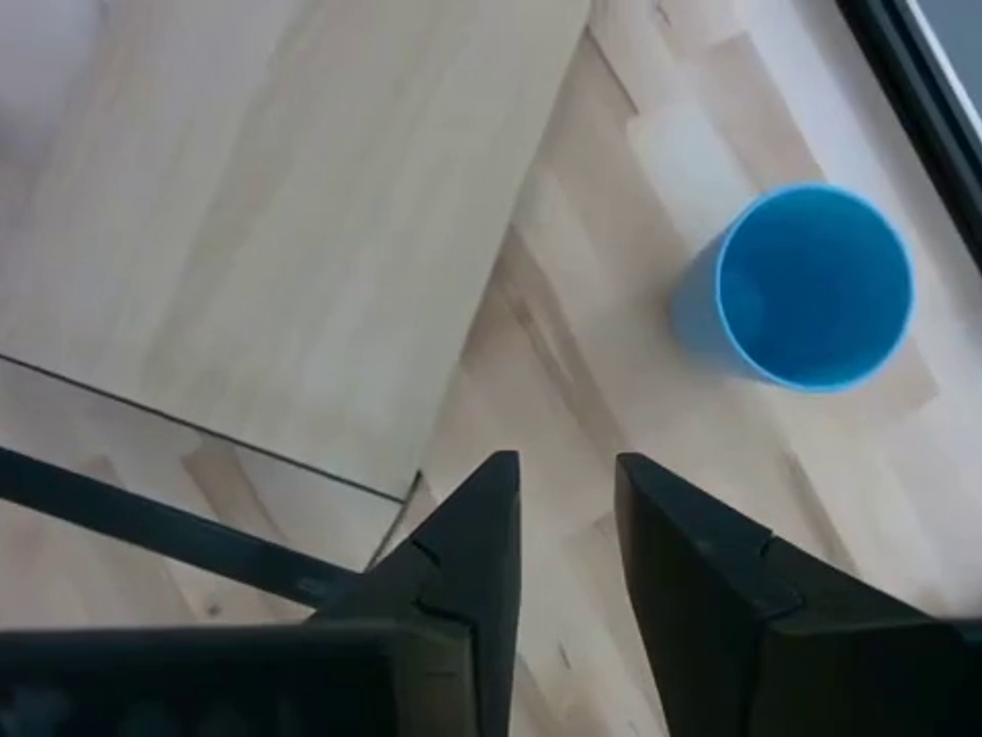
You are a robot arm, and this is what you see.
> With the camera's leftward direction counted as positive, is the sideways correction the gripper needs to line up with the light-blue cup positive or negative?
negative
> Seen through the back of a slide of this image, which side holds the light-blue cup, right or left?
left
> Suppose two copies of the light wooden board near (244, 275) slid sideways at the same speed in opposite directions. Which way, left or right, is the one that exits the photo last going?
right
